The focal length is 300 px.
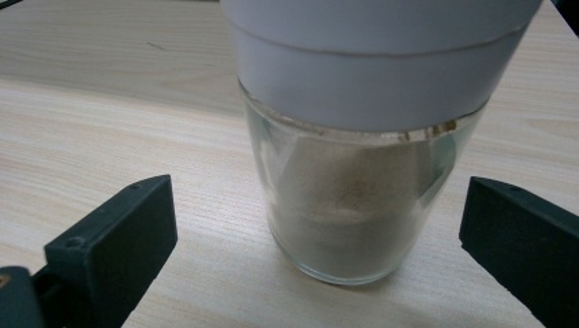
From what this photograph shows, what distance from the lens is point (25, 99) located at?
0.847 ft

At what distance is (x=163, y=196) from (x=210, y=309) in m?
0.078

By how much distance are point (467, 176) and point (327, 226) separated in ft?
0.391

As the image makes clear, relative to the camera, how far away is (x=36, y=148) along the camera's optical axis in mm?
215

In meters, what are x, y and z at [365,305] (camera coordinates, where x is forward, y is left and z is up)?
(0.134, -0.035, -0.064)

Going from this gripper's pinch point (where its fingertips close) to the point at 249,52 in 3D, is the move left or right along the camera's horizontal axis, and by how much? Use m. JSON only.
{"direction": "left", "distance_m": 0.019}

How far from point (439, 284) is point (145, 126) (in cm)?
21.6

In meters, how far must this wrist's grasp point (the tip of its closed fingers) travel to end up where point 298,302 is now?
0.062

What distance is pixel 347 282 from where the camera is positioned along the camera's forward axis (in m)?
0.135

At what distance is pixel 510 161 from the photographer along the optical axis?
182 millimetres

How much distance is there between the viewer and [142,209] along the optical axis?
74 mm

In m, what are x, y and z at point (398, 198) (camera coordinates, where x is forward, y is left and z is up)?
(0.092, -0.034, -0.011)

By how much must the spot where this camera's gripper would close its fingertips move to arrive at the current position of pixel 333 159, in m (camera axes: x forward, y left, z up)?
(-0.031, -0.003, 0.008)

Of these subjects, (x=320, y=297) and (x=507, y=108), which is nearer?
(x=320, y=297)

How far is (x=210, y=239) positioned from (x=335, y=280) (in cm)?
6.9

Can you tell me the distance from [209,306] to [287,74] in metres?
0.116

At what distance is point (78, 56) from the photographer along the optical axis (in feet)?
0.998

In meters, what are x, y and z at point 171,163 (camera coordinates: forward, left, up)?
(0.198, 0.079, 0.000)

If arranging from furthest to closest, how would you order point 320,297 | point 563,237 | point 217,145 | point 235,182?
1. point 217,145
2. point 235,182
3. point 320,297
4. point 563,237

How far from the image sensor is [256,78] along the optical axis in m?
0.078

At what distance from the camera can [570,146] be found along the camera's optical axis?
18.8 cm

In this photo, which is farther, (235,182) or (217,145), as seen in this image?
(217,145)

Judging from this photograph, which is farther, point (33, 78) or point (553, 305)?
point (33, 78)

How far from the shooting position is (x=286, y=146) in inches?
3.38

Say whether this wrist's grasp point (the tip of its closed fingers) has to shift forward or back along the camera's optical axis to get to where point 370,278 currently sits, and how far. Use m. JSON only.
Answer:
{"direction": "forward", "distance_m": 0.022}

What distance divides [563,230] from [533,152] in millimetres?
156

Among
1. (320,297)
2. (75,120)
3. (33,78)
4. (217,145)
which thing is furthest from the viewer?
(33,78)
